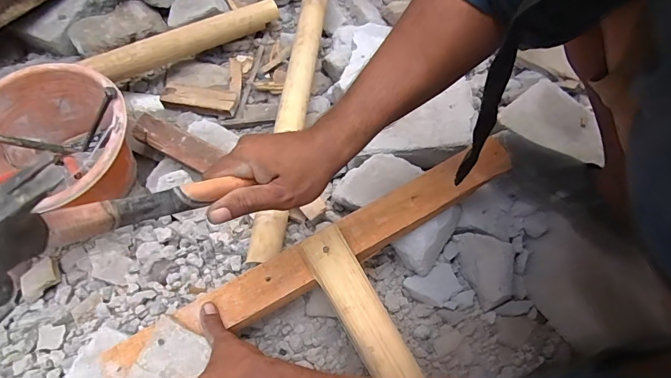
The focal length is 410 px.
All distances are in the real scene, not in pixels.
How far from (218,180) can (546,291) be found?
0.532 m

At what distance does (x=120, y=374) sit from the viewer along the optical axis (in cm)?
51.0

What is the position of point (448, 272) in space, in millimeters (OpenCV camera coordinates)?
(175, 130, 636)

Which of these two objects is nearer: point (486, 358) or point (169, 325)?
point (169, 325)

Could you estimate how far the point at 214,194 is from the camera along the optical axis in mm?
356

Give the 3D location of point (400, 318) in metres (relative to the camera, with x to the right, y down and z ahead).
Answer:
(0.097, 0.194, 0.610)

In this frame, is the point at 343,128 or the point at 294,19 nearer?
the point at 343,128

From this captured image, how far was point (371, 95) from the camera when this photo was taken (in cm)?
40.4

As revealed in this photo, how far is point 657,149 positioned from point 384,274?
1.366ft

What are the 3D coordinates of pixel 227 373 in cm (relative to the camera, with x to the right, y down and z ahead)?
(-11.7, 20.1, 43.9)

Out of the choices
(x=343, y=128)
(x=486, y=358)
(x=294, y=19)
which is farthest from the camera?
(x=294, y=19)

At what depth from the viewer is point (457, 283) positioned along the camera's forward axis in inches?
24.87

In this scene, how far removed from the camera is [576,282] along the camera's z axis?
0.625 meters

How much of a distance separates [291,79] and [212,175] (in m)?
0.424

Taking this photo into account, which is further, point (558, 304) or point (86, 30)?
point (86, 30)

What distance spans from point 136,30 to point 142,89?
12.2 centimetres

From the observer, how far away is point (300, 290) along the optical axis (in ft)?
1.801

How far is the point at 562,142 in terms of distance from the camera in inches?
29.76

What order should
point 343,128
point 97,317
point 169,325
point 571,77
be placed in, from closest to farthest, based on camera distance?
point 343,128, point 169,325, point 97,317, point 571,77

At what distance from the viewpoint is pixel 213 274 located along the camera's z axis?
69.2 centimetres

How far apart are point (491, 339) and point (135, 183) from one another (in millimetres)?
685

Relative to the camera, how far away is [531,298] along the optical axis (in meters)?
0.634

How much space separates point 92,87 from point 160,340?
1.505 ft
